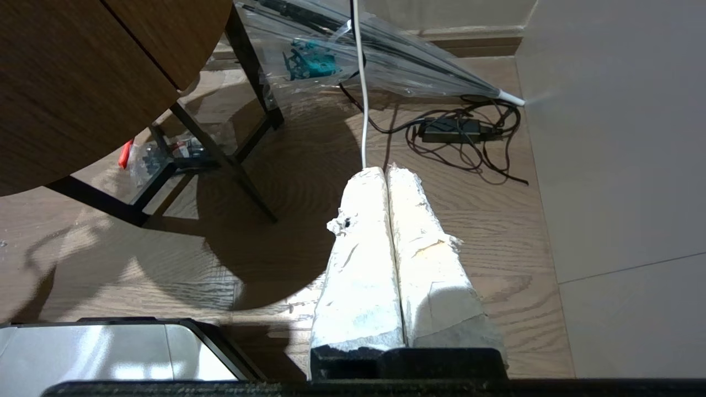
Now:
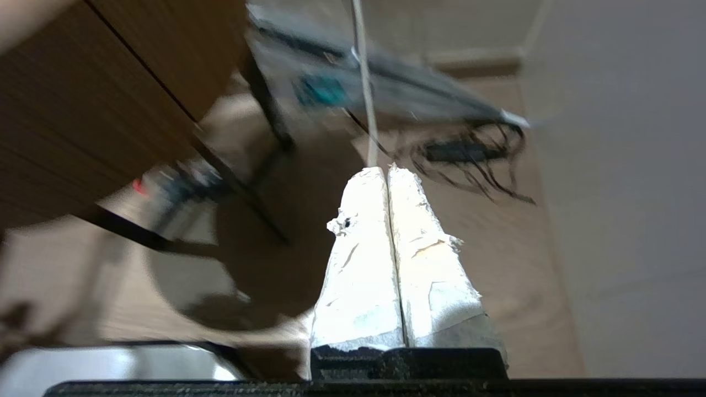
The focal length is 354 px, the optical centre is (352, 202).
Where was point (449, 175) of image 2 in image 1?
[443, 155]
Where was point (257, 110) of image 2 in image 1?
[244, 81]
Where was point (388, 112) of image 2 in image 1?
[383, 88]
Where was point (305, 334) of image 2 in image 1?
[292, 314]
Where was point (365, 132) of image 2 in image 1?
[360, 111]
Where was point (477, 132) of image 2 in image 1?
[474, 112]
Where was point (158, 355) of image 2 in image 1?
[136, 332]
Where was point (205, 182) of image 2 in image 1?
[187, 154]
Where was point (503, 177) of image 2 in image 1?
[498, 157]
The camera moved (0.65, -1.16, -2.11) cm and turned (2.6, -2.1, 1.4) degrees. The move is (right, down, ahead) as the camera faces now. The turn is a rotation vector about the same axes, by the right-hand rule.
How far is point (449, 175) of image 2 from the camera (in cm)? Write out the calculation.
Same point in image 1: (443, 155)
Lens distortion: small
Corrected for the turn = (443, 155) rotated by (-2.6, 2.1, -1.4) degrees = (455, 168)
Parallax in y = 168 - 175 = -7 px, too small to triangulate
Depth ~ 72.5 cm
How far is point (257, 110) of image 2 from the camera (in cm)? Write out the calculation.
Same point in image 1: (244, 81)
Lens distortion: small
Corrected for the turn = (244, 81) rotated by (-2.6, 2.1, -1.4) degrees = (257, 102)
Parallax in y = 102 - 110 = -8 px, too small to triangulate
Depth ~ 84.7 cm
